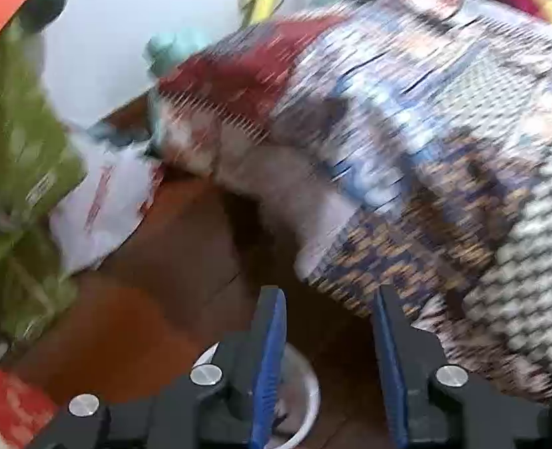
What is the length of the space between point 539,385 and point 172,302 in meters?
0.706

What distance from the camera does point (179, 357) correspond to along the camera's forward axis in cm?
77.9

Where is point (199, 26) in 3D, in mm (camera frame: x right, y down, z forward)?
(-256, -610, 1164)

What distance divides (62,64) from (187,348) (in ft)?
2.506

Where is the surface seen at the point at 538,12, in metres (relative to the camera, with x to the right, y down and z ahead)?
(0.541, -0.446, 0.645)

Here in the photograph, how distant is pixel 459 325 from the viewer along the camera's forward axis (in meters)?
0.421

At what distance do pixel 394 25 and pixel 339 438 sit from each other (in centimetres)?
71.0

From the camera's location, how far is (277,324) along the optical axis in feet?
0.370

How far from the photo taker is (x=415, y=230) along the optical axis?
432 millimetres

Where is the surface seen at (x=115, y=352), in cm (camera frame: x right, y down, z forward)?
(-34.1, 26.9, 78.4)

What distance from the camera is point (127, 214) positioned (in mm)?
925

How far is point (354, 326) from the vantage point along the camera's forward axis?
0.801m

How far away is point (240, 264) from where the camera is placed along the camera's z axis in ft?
2.950

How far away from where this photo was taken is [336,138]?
433 mm

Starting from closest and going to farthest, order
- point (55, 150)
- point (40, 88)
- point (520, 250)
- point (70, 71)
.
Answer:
1. point (520, 250)
2. point (40, 88)
3. point (55, 150)
4. point (70, 71)

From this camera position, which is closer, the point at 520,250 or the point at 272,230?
the point at 520,250

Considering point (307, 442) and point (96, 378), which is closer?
point (307, 442)

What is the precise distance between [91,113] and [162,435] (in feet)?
3.857

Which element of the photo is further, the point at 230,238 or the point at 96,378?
the point at 230,238

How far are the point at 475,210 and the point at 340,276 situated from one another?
166mm

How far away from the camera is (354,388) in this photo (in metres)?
0.725

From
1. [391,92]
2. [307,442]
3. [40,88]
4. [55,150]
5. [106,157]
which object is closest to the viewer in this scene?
[391,92]

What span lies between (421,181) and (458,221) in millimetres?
61
